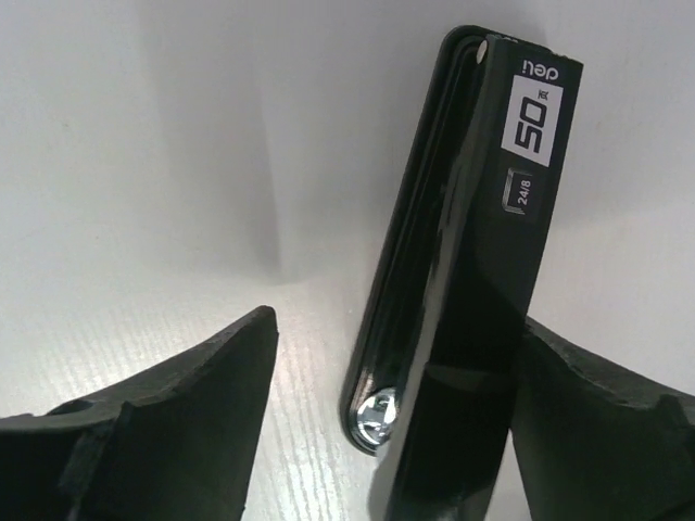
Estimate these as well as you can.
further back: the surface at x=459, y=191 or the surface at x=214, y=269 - the surface at x=214, y=269
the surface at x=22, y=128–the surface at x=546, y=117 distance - 0.143 m
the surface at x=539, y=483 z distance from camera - 0.103 m
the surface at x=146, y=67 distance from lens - 0.136 m
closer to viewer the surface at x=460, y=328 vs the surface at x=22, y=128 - the surface at x=460, y=328
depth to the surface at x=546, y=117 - 0.103 m
